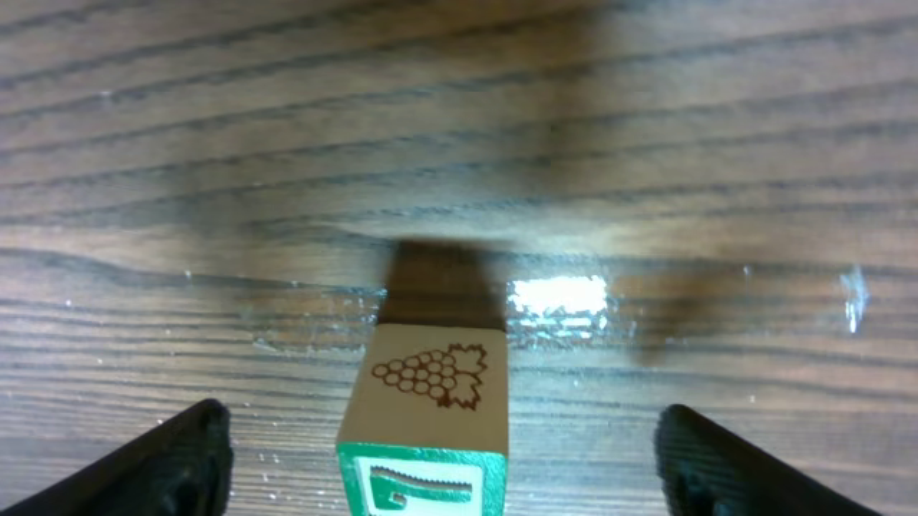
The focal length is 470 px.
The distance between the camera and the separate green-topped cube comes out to 3.0 inches.
